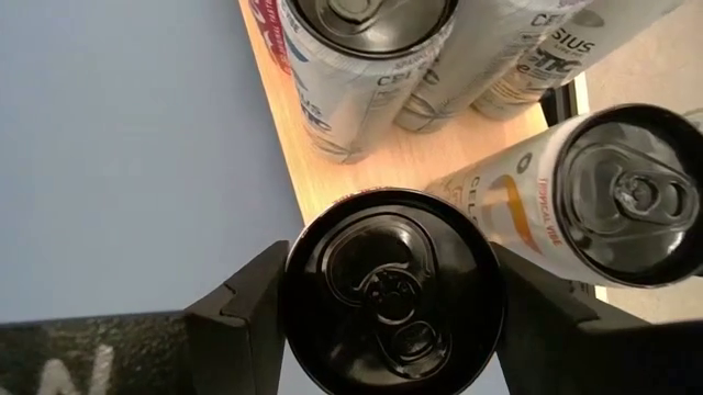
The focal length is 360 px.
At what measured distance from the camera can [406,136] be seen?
256mm

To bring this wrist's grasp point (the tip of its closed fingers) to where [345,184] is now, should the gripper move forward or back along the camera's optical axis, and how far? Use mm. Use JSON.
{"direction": "forward", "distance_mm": 140}

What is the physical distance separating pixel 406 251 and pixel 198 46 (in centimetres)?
28.5

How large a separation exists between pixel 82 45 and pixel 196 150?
127mm

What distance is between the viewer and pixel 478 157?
0.852 ft

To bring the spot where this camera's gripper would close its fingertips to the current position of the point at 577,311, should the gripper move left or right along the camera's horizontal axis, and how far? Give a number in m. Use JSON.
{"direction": "right", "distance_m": 0.032}

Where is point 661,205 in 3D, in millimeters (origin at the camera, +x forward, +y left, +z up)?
(95, -83, -2)

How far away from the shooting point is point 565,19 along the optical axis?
120 millimetres

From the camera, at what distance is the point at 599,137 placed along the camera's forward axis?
9.9cm

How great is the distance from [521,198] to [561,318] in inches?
2.09

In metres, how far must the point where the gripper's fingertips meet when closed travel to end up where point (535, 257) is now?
0.052

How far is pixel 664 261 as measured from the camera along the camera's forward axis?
9.7cm

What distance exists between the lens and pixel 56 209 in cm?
27.3

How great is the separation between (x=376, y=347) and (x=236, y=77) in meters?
0.268

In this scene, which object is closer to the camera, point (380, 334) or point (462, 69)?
point (380, 334)

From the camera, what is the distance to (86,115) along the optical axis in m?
0.281

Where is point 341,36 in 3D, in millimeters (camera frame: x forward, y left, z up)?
(102, 3, 46)

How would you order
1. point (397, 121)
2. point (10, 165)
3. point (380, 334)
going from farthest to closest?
point (10, 165) → point (397, 121) → point (380, 334)

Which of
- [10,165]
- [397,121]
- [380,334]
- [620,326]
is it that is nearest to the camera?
[620,326]

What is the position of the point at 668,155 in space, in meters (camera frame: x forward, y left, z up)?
(0.098, -0.087, 0.012)

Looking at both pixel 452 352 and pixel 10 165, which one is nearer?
pixel 452 352

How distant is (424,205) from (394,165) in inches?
6.47

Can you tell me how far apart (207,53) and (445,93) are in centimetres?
21.2

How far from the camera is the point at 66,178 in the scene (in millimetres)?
276

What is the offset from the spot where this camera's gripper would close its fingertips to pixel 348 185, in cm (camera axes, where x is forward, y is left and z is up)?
(14.0, 1.3, 2.8)

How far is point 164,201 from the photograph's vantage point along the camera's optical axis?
0.280 m
